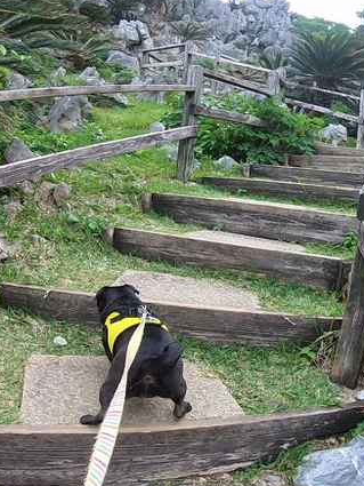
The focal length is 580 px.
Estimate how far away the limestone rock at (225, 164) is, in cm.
581.6
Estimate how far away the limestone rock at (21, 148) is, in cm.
348.1
